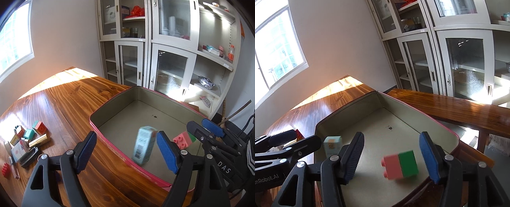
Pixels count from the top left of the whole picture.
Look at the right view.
the surface at (463, 72) vs the carton at (333, 145) closest - The carton at (333, 145).
the surface at (316, 76) observed depth - 126 centimeters.
sensor-to-wooden bench at (452, 106) distance - 68 centimeters.
